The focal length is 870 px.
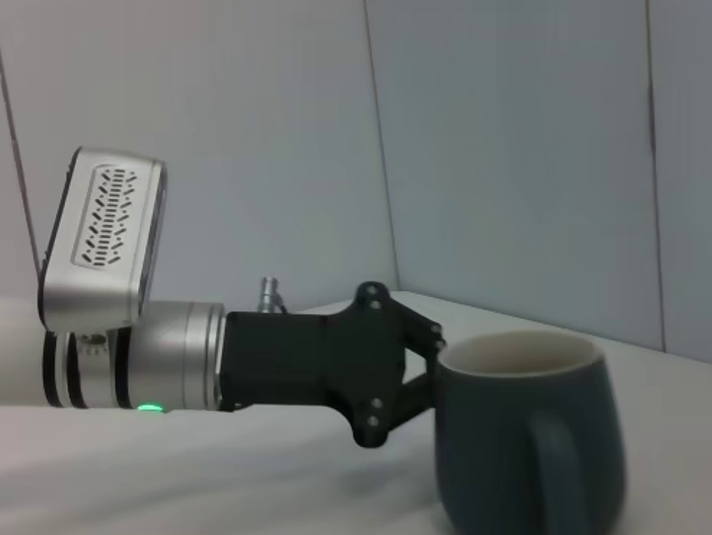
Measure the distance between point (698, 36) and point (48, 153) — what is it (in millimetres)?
576

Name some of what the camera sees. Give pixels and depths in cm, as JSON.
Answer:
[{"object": "cup", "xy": [529, 443], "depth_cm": 38.6}]

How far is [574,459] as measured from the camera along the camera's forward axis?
1.232 feet

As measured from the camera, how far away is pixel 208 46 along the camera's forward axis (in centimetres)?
88.7

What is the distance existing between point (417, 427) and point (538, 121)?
309 millimetres

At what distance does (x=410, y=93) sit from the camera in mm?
914

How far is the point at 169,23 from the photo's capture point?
0.87 metres

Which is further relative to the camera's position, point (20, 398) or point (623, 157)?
point (623, 157)

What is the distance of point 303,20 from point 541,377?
64.2 centimetres

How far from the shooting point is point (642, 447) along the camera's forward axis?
1.667 ft

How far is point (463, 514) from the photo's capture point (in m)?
0.41

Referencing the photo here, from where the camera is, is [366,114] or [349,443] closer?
[349,443]

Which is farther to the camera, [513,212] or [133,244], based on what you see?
[513,212]

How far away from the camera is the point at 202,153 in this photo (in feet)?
2.94

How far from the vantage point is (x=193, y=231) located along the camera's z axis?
90.5 centimetres

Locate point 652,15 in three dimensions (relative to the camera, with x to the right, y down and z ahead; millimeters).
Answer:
(213, -181, 619)

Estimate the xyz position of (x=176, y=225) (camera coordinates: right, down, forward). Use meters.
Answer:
(-0.182, -0.043, 0.896)

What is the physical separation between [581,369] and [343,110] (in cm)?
62.3
